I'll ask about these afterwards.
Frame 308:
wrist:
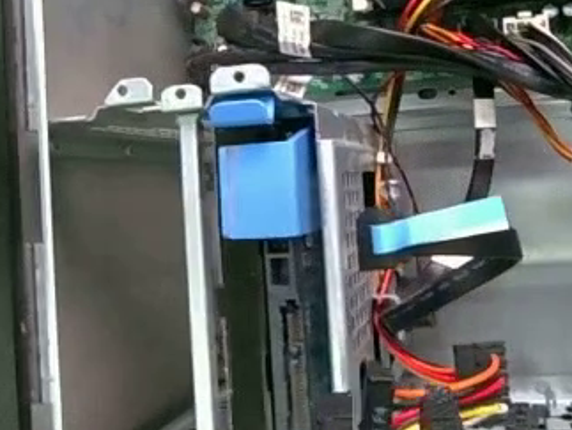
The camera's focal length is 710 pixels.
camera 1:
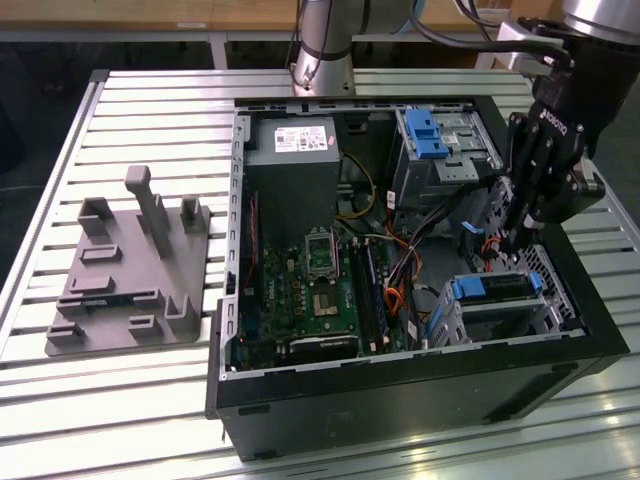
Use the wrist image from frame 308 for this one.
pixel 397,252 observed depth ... 15.6 cm
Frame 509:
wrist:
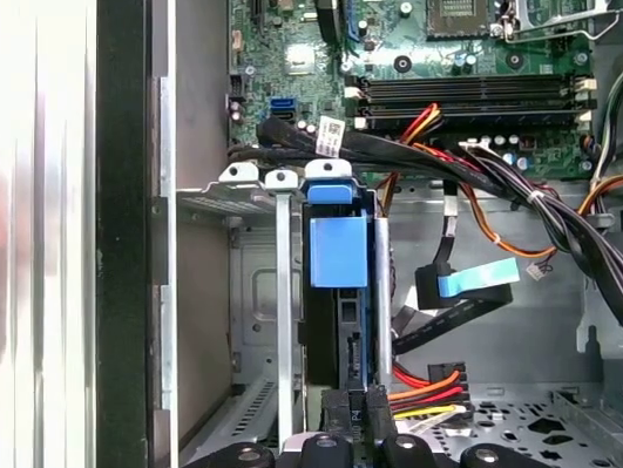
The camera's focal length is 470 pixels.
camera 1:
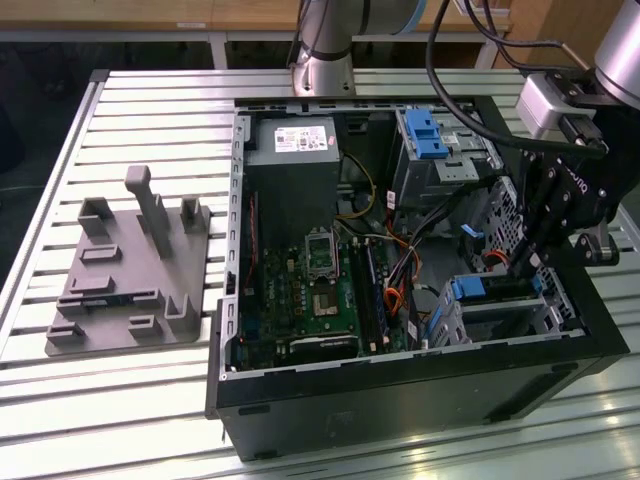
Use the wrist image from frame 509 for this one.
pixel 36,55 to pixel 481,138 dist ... 33.3 cm
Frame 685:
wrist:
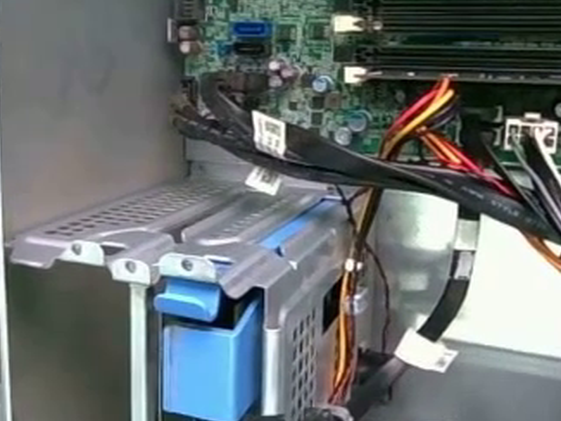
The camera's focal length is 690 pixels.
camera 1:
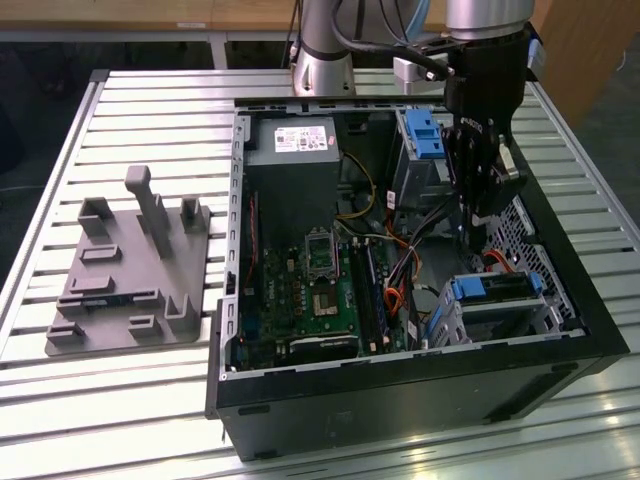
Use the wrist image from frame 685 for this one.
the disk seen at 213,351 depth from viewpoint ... 18.9 cm
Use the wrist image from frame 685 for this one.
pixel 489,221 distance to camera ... 31.0 cm
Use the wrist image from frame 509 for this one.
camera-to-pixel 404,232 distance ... 32.4 cm
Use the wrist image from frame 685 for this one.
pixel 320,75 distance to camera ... 30.3 cm
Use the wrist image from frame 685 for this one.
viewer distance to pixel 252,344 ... 19.6 cm
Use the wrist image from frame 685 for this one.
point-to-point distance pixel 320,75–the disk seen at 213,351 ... 15.5 cm
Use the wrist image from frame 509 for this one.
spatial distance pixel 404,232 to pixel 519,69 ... 13.3 cm
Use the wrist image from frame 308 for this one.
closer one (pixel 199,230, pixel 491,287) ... pixel 199,230
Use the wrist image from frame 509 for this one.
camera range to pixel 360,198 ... 18.1 cm
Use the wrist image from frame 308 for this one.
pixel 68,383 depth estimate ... 24.2 cm
